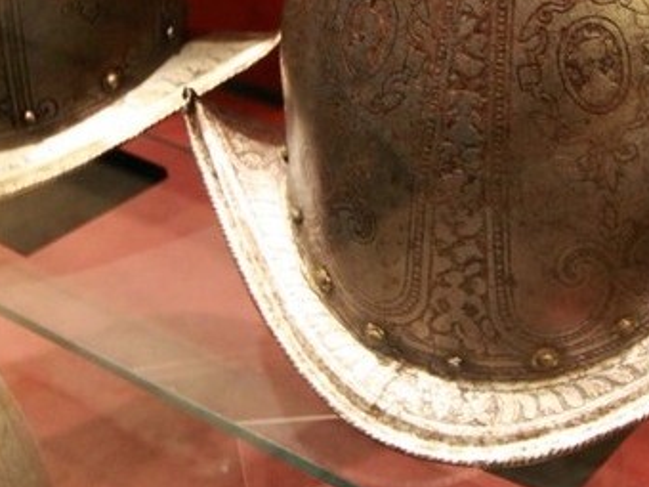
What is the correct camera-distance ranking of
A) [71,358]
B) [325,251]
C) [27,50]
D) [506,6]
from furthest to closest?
[71,358] → [27,50] → [325,251] → [506,6]

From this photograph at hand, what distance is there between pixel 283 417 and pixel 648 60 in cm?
42

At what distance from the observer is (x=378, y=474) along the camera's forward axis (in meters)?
1.02

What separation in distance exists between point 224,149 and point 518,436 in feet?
1.04

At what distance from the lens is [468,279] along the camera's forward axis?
0.82 metres

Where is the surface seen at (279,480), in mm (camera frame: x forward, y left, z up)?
(1167, 32, -175)

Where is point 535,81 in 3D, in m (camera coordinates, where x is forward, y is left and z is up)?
(0.75, -0.10, 0.08)

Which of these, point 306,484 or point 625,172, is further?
point 306,484

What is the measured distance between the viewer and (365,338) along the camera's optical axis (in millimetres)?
895

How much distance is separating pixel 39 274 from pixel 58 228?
0.13 feet

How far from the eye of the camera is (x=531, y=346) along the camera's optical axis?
834 millimetres

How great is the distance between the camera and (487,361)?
2.78ft

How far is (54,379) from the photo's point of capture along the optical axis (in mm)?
1405

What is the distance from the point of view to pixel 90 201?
1.30 metres

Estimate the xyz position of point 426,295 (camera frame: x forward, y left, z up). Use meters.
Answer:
(0.84, -0.06, -0.03)

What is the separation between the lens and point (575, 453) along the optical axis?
88 cm

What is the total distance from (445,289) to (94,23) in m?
0.42

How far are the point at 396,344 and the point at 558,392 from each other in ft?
0.32

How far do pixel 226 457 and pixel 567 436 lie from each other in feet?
1.87

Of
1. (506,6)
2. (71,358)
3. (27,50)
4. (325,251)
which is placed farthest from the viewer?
(71,358)

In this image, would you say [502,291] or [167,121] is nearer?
[502,291]

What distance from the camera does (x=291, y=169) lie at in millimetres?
925
